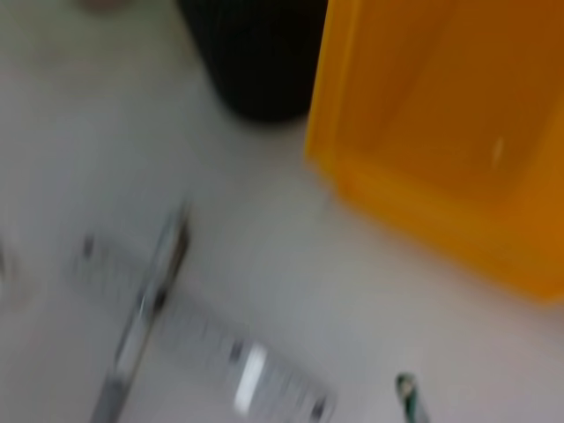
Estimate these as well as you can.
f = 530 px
**Question:** From where the camera stands, is point (213, 123) or point (349, 336) closer?
A. point (349, 336) B. point (213, 123)
**Answer:** A

**Question:** Which is farther out, point (540, 212) or point (96, 137)?
A. point (540, 212) B. point (96, 137)
**Answer:** B

**Question:** What's the depth to point (528, 397)?
A. 406 mm B. 159 mm C. 100 mm D. 254 mm
**Answer:** D

**Question:** Kindly provide the distance between point (506, 70) and point (540, 212).
A. 45 mm B. 24 mm C. 157 mm D. 84 mm
**Answer:** D

**Question:** Estimate the distance from the camera to point (222, 75).
A. 158 mm B. 286 mm
**Answer:** B

**Question:** Estimate how far from the lens point (506, 70) is.
A. 303 mm B. 198 mm C. 129 mm D. 84 mm
**Answer:** A

**Question:** how far between point (528, 397) and point (222, 75)
A. 109 mm B. 26 mm C. 54 mm D. 221 mm
**Answer:** D

